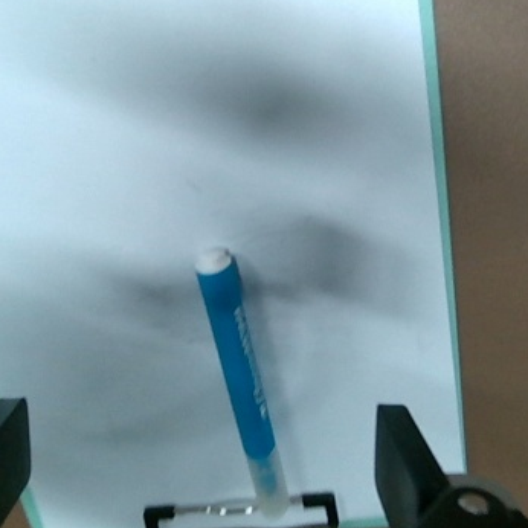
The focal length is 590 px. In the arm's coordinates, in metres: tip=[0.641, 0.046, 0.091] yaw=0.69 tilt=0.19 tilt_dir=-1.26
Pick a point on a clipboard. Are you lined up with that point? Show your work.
Clipboard: at (60, 139)
Going straight down, the gripper lands at: (231, 293)
Error right in the picture ≈ -0.070 m
Error up in the picture ≈ 0.060 m
Picture right, in the arm's axes = (cos(yaw), sin(yaw)) = (cos(0.69), sin(0.69)) = (0.771, 0.637)
Picture up, in the arm's axes = (-sin(yaw), cos(yaw)) = (-0.637, 0.771)
Move = error right · picture right + error up · picture up = -0.070 · (0.771, 0.637) + 0.060 · (-0.637, 0.771) = (-0.092, 0.002) m
Target = tip + move = (0.641, 0.046) + (-0.092, 0.002) = (0.549, 0.048) m
Length of the move = √((-0.092)² + 0.002²) = 0.092 m
Lined up (within 0.02 m)? 0.092 ≥ 0.02, so no
